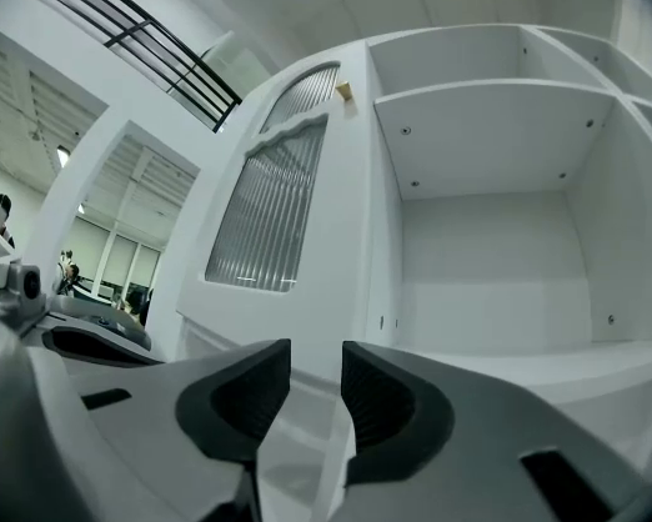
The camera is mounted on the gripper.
Q: What's the distance to point (396, 391) from the camera position?
a: 4.3 centimetres b: 3.1 centimetres c: 6.1 centimetres d: 8.5 centimetres
A: c
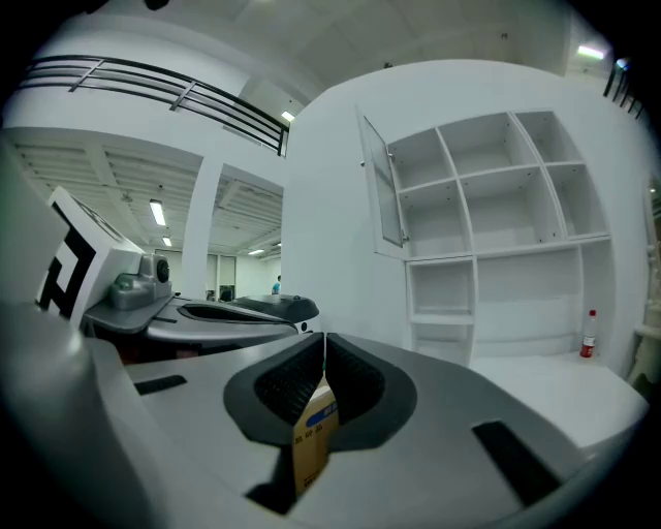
Q: What's the distance to point (430, 362) from the camera position?
a: 3.2 centimetres b: 1.6 centimetres c: 6.4 centimetres
A: c
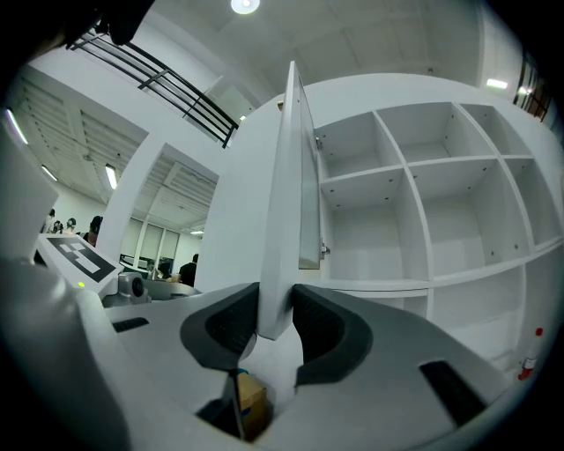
Q: What's the distance to point (392, 250) from the camera position?
a: 41.8 centimetres b: 22.1 centimetres c: 11.7 centimetres
A: a
